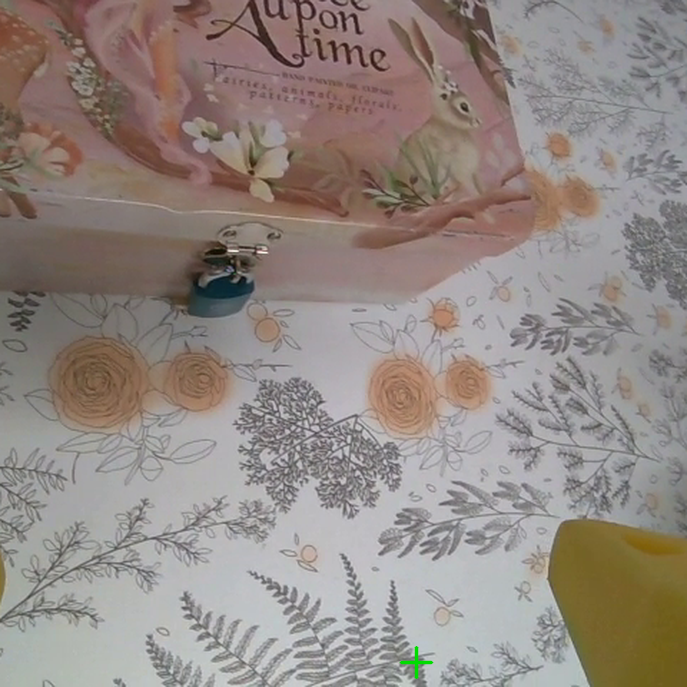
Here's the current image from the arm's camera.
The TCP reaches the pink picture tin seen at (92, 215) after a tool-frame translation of 54 mm left, 34 mm up and 97 mm forward.
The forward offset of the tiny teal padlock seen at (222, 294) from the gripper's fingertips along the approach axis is 135 mm.
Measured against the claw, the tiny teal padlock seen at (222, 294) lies left.
